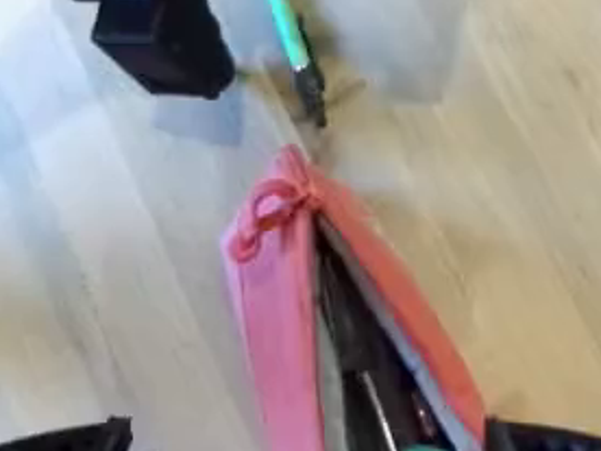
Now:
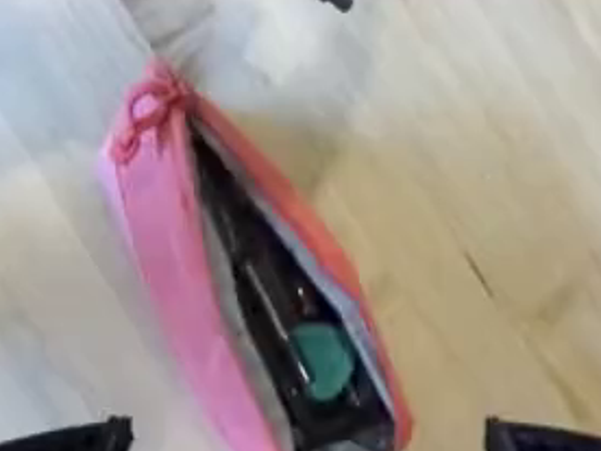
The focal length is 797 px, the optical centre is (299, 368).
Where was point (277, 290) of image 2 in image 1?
[392, 405]
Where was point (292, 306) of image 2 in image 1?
[410, 425]
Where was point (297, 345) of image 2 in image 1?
out of view
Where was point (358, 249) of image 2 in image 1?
[491, 360]
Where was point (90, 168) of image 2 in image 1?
[215, 247]
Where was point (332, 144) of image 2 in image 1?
[479, 248]
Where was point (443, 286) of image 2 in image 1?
[584, 412]
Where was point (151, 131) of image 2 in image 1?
[274, 230]
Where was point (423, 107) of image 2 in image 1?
[584, 209]
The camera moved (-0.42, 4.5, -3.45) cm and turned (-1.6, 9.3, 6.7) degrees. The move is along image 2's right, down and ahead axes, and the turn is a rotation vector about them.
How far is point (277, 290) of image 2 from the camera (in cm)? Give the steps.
Same point in image 1: (392, 405)
Lens distortion: small
Without the rotation = (392, 405) rotated by (1.6, -9.3, -6.7) degrees = (265, 379)
Parallax in y = 379 - 290 = 89 px
Pixels from centre = 379 - 368 = 11 px
Depth = (focal length * move down - pixels from centre * move ahead) / parallax = (797 * 4.5 - 11 * (-3.45)) / 89 = (3586.5 - (-37.95)) / 89 = 3624.45 / 89 = 40.7 cm
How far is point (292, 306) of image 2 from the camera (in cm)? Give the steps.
Same point in image 1: (410, 425)
Lens distortion: small
Without the rotation = (410, 425) rotated by (1.6, -9.3, -6.7) degrees = (285, 397)
Parallax in y = 397 - 306 = 91 px
Pixels from centre = 397 - 368 = 29 px
Depth = (focal length * move down - pixels from centre * move ahead) / parallax = (797 * 4.5 - 29 * (-3.45)) / 91 = (3586.5 - (-100.05)) / 91 = 3686.55 / 91 = 40.5 cm
